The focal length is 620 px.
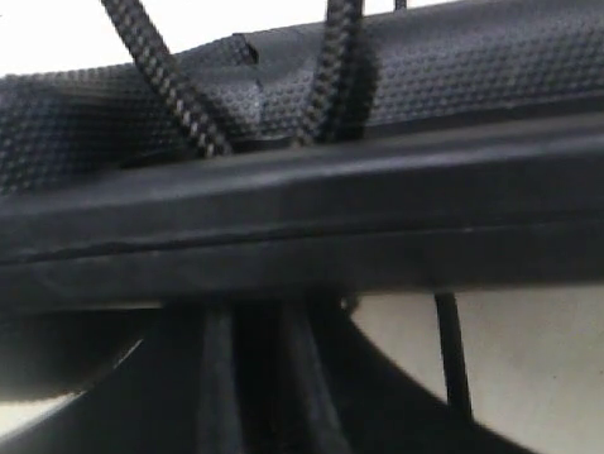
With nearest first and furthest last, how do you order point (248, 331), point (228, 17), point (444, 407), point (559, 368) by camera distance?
point (444, 407) < point (248, 331) < point (559, 368) < point (228, 17)

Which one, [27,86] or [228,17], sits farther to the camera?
[228,17]

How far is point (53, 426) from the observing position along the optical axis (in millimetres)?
62

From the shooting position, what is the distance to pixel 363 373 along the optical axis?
3.13 inches

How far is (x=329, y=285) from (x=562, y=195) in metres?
0.030

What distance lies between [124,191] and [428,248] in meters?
0.042

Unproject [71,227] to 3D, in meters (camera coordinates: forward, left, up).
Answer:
(0.087, 0.033, 0.000)

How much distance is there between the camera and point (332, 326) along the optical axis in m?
0.092

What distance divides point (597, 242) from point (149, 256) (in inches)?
2.23

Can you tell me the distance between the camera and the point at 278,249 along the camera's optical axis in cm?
8.3

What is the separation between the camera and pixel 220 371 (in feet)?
0.253

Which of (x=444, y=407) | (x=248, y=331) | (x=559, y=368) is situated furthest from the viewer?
(x=559, y=368)

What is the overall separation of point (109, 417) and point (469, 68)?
0.069 meters

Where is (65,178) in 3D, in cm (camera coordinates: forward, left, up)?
(9.2, 3.6, 0.7)

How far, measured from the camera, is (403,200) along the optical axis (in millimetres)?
78

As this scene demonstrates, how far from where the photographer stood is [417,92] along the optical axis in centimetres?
9.5

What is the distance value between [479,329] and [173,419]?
0.215 meters

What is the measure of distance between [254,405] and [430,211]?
0.049 m

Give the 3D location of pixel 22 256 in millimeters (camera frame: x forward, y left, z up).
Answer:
(90, 41, -4)

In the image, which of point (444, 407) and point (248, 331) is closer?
point (444, 407)

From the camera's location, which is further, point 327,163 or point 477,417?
point 477,417

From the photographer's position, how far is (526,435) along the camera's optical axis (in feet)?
0.810

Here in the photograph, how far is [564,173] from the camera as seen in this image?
7.4 centimetres
